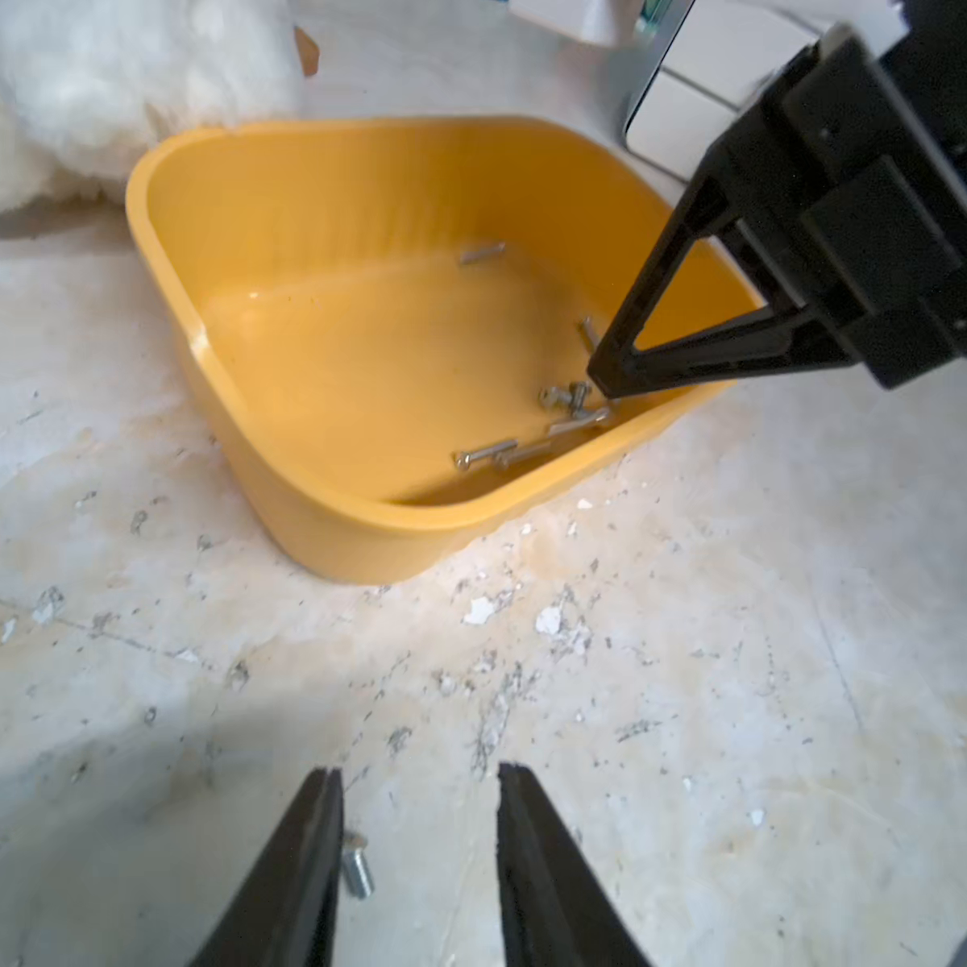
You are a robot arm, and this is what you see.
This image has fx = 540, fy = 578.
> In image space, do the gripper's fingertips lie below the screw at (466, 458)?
Yep.
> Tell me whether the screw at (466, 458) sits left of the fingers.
nope
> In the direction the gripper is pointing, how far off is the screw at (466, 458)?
Looks like 14.2 cm.
